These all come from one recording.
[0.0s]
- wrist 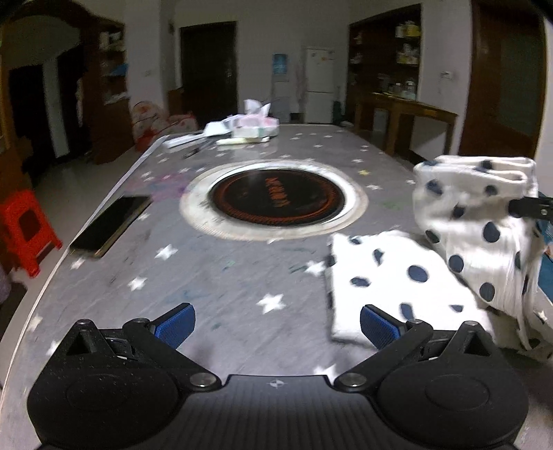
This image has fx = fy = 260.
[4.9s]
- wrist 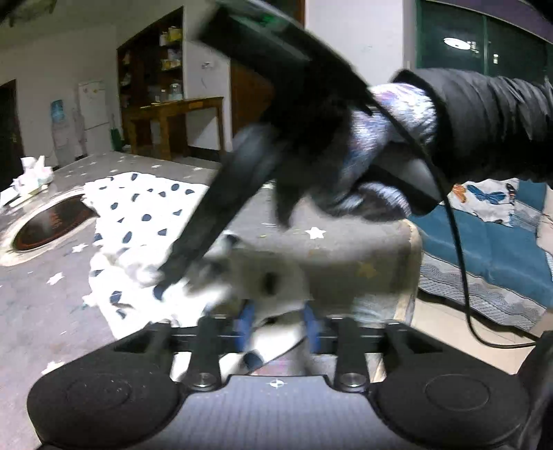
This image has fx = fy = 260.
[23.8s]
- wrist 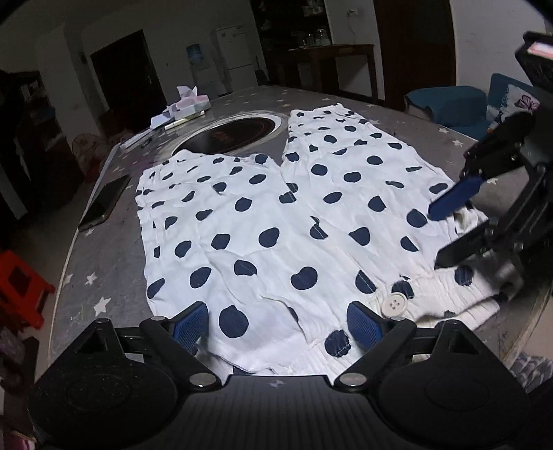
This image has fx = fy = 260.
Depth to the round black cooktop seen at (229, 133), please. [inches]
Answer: 21.2in
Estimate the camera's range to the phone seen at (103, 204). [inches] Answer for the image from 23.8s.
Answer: 15.7in
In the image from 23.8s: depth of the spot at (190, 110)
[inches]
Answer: 28.4in
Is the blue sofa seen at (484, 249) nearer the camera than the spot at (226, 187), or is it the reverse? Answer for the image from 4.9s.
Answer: the spot at (226, 187)
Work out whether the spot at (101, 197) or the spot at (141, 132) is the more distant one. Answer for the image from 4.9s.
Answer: the spot at (141, 132)
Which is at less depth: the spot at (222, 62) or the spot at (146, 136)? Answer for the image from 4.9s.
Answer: the spot at (222, 62)
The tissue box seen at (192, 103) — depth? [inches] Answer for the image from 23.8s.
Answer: 28.3in
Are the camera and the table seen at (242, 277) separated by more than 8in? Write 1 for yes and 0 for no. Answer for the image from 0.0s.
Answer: 1
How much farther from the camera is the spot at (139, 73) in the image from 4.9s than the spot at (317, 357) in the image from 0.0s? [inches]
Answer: 113.1in
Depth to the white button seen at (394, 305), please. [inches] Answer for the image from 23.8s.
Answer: 6.0in
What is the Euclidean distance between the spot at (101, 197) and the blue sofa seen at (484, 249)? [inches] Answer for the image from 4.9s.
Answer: 51.0in
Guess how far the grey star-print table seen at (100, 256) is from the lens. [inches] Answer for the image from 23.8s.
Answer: 11.6in
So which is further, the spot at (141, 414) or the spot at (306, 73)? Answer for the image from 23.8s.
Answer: the spot at (306, 73)
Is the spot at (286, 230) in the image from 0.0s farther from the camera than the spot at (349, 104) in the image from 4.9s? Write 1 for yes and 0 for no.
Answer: 1
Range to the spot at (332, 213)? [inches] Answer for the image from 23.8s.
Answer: 9.5in
